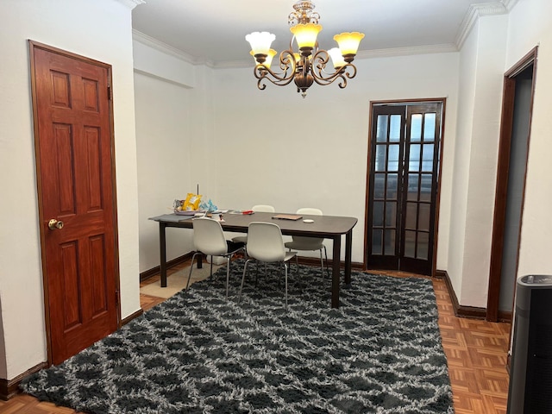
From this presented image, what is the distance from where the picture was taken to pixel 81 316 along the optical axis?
2801 millimetres

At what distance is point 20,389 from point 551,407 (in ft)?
8.88

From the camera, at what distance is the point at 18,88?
2.25 m

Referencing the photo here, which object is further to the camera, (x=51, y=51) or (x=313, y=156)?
(x=313, y=156)

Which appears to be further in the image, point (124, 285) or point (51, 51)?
point (124, 285)

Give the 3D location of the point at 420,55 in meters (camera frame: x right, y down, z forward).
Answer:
(1.68, -1.76, 4.50)

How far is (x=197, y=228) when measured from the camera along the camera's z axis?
3.88 meters

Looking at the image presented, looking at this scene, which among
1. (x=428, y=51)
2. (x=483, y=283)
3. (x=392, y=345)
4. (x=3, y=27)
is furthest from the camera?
(x=428, y=51)

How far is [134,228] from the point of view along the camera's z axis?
327 centimetres

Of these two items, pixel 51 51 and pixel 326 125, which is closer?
pixel 51 51

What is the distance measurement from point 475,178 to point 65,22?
132 inches

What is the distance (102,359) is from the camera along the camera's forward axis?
2.69 m

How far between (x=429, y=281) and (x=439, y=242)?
0.52 m

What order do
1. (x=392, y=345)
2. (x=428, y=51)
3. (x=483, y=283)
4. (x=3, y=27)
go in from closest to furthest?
(x=3, y=27) < (x=392, y=345) < (x=483, y=283) < (x=428, y=51)

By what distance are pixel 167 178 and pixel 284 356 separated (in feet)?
9.78

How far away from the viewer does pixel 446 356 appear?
2.78 meters

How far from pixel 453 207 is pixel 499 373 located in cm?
216

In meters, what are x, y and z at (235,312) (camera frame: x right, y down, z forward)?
(-0.36, 0.96, 3.51)

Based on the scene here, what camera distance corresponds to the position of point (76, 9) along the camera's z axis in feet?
8.53

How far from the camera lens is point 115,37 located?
9.68 feet

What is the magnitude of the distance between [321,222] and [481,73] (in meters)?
1.96

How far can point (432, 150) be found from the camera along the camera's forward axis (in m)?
4.60

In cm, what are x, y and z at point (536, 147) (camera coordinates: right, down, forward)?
(159, -36, 236)
